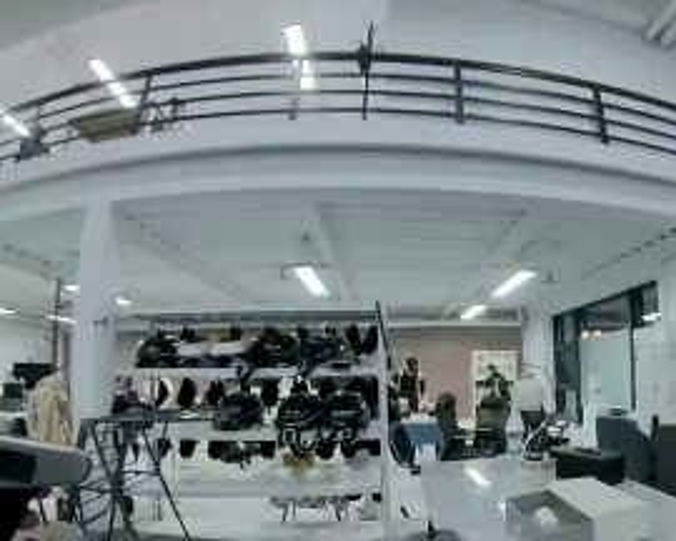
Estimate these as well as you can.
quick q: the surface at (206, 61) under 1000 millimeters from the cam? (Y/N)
N
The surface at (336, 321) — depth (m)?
2.932 meters
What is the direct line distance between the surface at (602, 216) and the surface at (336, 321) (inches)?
87.8 inches
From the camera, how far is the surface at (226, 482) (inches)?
95.9 inches
